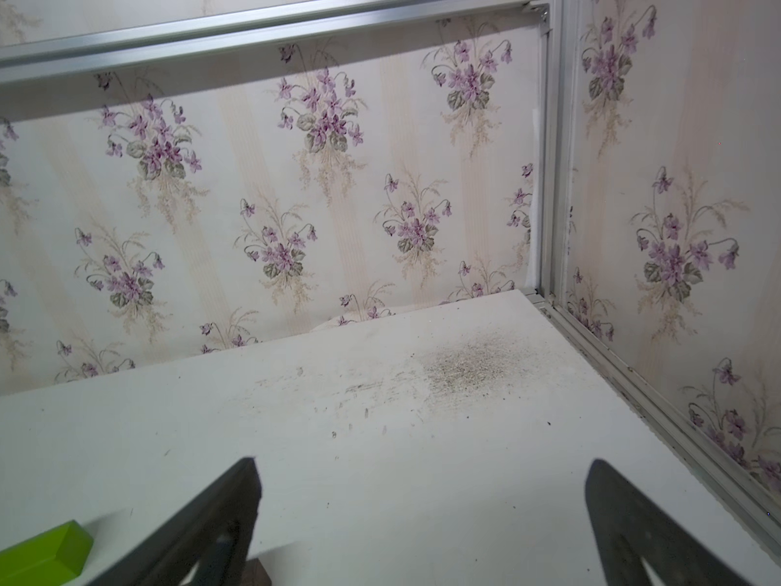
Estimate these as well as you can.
Homework: in the wrist camera image, how far above or below the gripper axis is the green block seen at <45, 560> (cm)?
down by 19.6
Based on this wrist cam shot, is the green block seen at <45, 560> left of where the TCP is now? Write 1 for yes and 0 for no.
1
